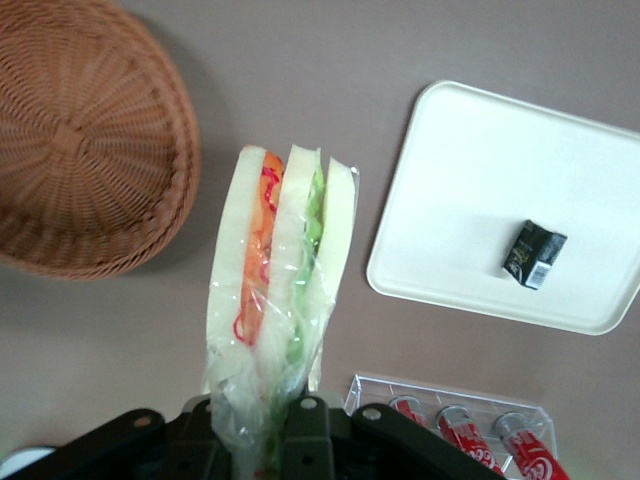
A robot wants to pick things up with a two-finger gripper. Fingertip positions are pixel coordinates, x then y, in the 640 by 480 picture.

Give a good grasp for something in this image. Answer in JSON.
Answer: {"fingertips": [[511, 282], [547, 222]]}

